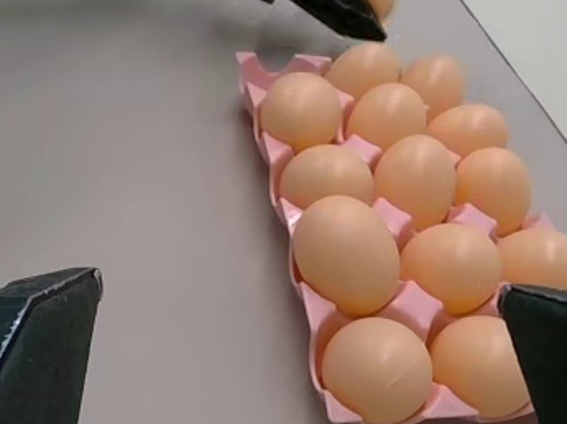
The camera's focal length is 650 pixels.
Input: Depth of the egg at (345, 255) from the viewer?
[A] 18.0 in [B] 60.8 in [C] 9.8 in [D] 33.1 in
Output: C
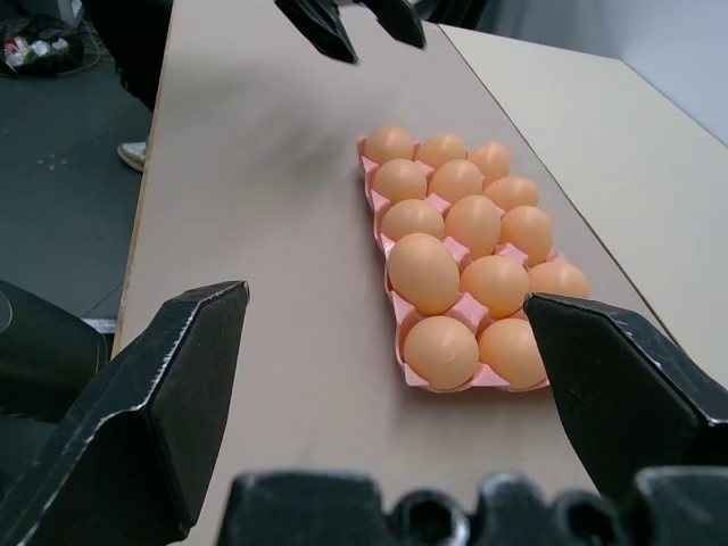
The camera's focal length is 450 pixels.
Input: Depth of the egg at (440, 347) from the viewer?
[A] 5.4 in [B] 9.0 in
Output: B
